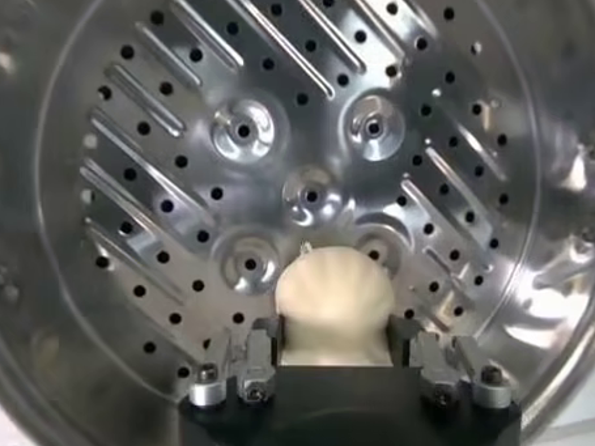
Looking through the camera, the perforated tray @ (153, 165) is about 22.5 centimetres away.
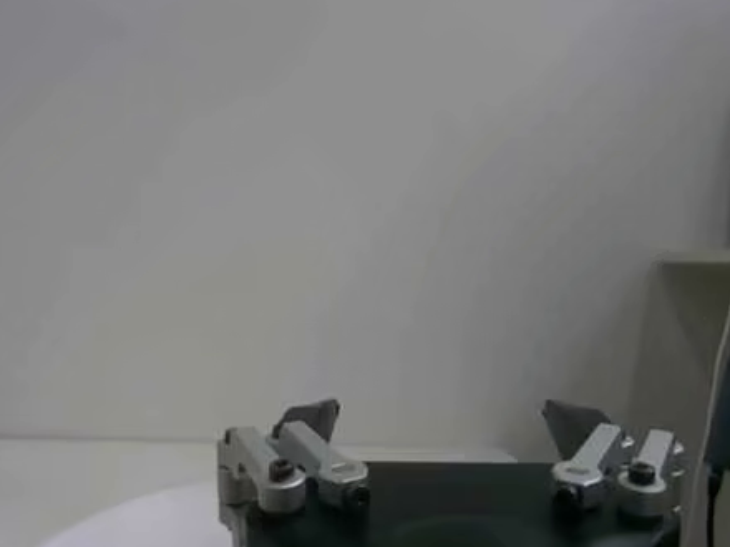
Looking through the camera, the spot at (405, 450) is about 67.8 centimetres away.
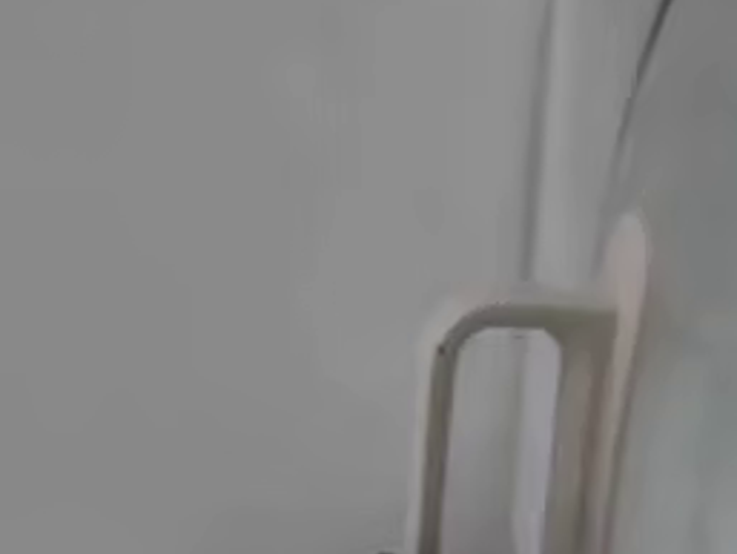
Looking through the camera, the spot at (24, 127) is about 60.5 centimetres away.
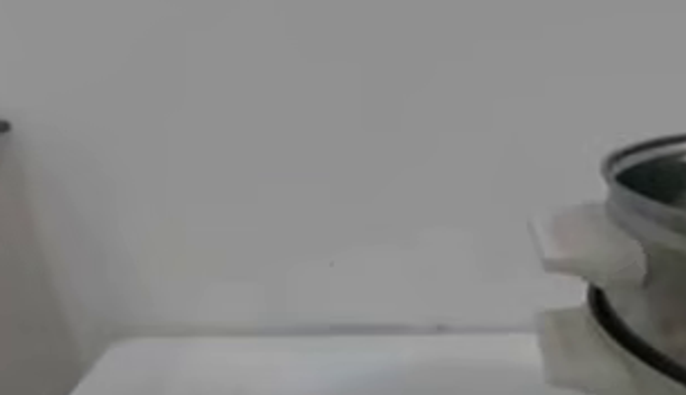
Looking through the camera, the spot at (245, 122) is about 68.0 centimetres away.
